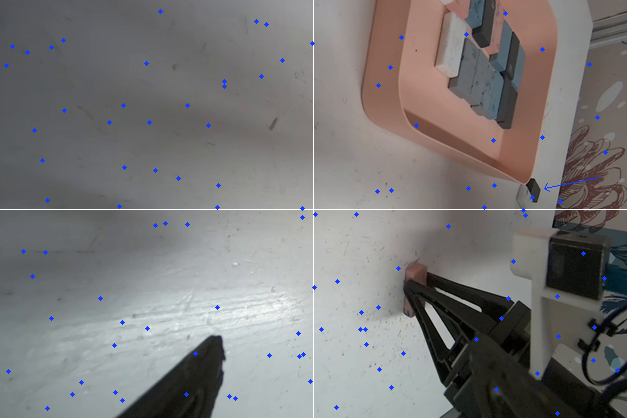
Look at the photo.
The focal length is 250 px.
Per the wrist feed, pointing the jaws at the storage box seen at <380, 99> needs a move up.
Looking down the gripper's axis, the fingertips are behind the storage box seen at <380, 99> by 12 cm.
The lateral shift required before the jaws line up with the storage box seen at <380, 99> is 2 cm right.
